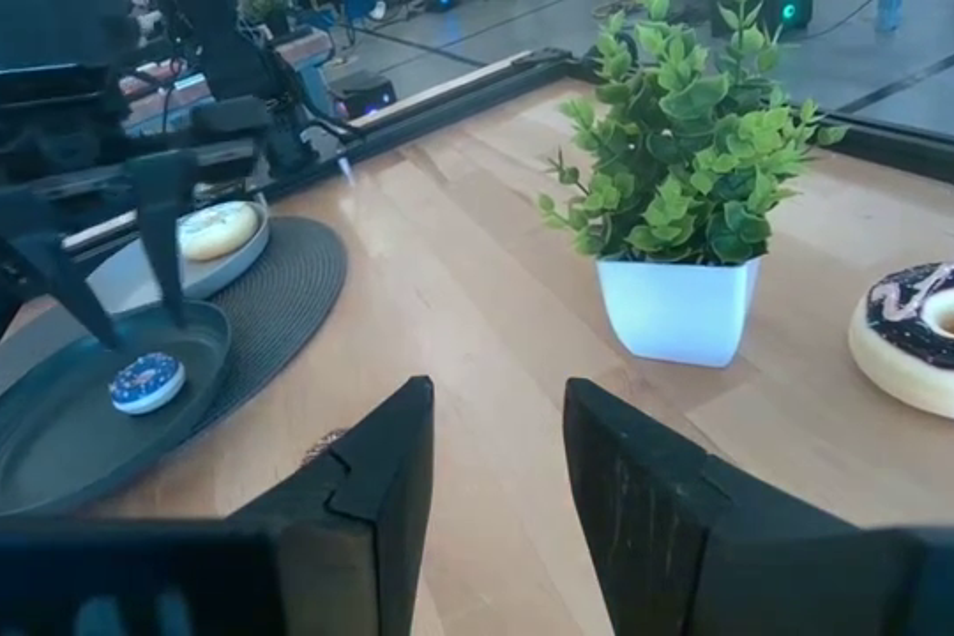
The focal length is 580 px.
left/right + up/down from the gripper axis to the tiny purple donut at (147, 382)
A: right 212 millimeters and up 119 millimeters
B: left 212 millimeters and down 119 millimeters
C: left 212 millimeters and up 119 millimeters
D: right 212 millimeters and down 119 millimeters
B: left 212 millimeters and down 119 millimeters
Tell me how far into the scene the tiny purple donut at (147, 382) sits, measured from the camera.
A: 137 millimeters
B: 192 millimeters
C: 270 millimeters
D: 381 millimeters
D: 381 millimeters
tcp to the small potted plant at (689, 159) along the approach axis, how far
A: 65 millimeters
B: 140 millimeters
B: 140 millimeters
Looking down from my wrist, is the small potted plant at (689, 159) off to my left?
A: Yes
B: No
B: No
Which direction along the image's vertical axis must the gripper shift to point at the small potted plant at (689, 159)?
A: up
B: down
A: up
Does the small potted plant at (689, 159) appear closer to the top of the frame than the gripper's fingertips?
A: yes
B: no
A: yes
